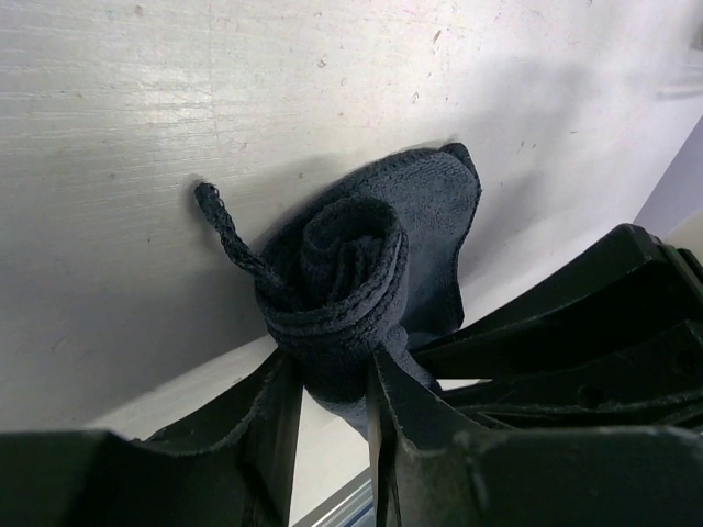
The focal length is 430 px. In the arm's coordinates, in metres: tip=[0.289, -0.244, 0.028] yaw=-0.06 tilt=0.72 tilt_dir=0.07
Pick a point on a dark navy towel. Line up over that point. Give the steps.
Dark navy towel: at (355, 279)
Going straight down, the gripper lands at: (304, 308)
Gap right in the picture ≈ 0.005 m
Gap up in the picture ≈ 0.028 m
Picture right, in the arm's axes = (cos(yaw), sin(yaw)) = (cos(-0.06), sin(-0.06)) = (0.998, -0.060)
Picture up, in the arm's axes = (-sin(yaw), cos(yaw)) = (0.060, 0.998)
Move = gap right * picture right + gap up * picture up = 0.005 * (0.998, -0.060) + 0.028 * (0.060, 0.998) = (0.007, 0.028) m
Target = tip + move = (0.289, -0.244) + (0.007, 0.028) = (0.296, -0.216) m
Length of the move = sqrt(0.007^2 + 0.028^2) = 0.029 m
Lined up before the move (within 0.02 m)? 0.029 >= 0.02, so no
